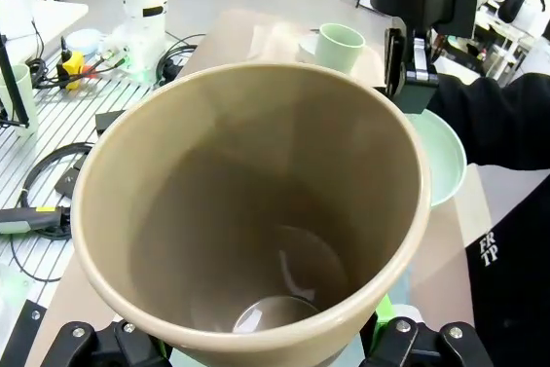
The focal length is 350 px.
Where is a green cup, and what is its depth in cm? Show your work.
Pixel: (330, 50)
Endpoints: (318, 41), (359, 54)
Size in the image = √((359 − 318)² + (54 − 41)²) = 43 px
Physical size ≈ 7.7 cm
Depth = focal length × physical size / size in the image = 350 × 7.7 / 43 = 62.7 cm
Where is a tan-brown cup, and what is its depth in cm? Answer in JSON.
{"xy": [270, 186], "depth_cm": 14.4}
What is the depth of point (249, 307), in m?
0.168
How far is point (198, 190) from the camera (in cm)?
13.3
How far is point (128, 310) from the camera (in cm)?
6.1
